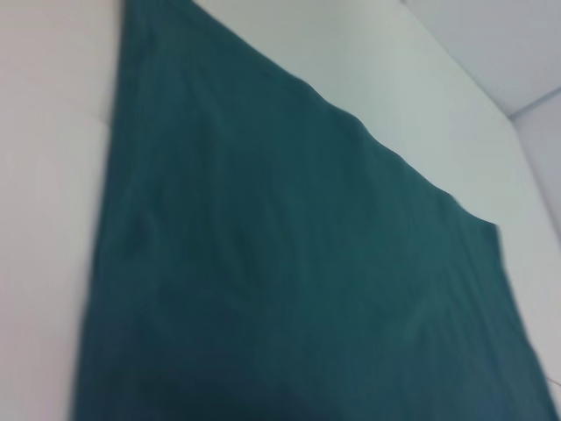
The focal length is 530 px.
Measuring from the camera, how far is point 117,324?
0.240m

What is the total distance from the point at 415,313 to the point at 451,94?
0.501 meters

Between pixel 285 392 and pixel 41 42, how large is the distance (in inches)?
9.08

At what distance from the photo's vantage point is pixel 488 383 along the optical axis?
1.577 feet

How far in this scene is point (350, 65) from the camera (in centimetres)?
59.0

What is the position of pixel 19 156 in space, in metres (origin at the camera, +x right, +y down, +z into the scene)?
(-0.118, -0.027, 0.249)

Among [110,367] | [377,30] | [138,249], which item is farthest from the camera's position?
[377,30]

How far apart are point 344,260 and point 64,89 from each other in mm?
225

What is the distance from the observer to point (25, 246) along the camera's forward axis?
0.758 ft

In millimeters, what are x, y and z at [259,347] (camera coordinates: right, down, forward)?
(-8, 74, 297)

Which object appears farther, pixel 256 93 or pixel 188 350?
pixel 256 93

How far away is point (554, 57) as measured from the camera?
94.5 cm

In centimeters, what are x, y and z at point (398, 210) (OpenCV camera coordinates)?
(11.7, -0.4, 50.8)

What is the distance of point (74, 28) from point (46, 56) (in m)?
0.034

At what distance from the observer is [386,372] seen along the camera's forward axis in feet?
1.233

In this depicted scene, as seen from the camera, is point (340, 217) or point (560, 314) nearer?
point (340, 217)

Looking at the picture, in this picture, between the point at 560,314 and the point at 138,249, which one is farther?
the point at 560,314

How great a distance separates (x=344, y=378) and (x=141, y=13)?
0.270 metres

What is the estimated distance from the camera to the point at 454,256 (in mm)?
556

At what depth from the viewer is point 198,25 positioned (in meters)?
0.394

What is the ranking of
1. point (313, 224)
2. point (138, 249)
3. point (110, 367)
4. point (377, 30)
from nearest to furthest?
point (110, 367), point (138, 249), point (313, 224), point (377, 30)

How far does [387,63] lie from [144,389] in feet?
1.834

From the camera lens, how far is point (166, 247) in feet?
0.926
